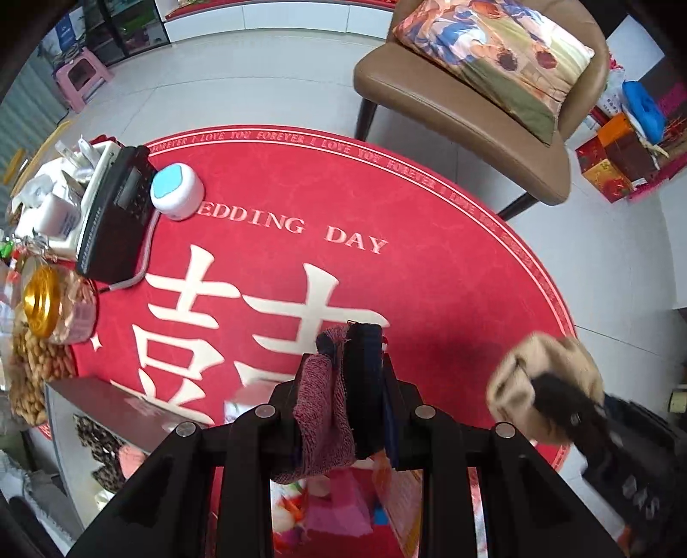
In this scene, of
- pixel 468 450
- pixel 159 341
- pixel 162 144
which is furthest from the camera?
pixel 162 144

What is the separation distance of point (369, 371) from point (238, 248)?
0.235m

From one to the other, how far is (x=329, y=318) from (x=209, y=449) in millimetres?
214

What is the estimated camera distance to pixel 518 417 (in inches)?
4.04

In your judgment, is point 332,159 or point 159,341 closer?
point 159,341

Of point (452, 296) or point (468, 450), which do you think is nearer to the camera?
point (468, 450)

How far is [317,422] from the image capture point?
0.076 meters

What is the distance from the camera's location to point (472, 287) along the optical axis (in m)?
0.296

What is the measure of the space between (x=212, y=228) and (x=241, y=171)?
0.082m

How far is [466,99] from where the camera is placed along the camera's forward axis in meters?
0.350

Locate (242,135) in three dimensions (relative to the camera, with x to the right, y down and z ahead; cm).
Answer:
(-14.3, -21.8, 29.9)

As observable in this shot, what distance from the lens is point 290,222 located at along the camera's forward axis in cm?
28.6

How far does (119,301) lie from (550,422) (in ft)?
1.423

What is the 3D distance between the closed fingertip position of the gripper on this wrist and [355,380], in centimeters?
3.6

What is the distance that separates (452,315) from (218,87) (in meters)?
1.273

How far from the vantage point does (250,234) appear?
280 millimetres

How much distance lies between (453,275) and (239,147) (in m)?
0.322

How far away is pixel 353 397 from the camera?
92 mm

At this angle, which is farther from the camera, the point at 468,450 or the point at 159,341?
the point at 159,341

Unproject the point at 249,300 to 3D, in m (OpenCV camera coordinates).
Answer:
(-0.103, 0.007, 0.270)

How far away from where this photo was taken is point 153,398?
0.788 feet

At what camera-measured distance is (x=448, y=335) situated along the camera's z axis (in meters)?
0.285

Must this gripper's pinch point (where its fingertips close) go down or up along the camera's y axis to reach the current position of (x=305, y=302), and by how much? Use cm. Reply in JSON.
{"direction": "up", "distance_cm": 2.5}

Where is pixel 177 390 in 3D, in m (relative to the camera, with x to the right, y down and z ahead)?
(-0.195, 0.112, 0.246)

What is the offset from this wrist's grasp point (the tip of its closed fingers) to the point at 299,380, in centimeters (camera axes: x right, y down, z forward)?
(-1.6, -0.4, -4.1)

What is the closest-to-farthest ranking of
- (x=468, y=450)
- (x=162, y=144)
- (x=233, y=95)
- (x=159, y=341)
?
(x=468, y=450), (x=159, y=341), (x=162, y=144), (x=233, y=95)

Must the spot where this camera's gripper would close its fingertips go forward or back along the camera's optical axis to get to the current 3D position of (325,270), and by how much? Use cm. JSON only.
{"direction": "forward", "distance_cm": 15.2}
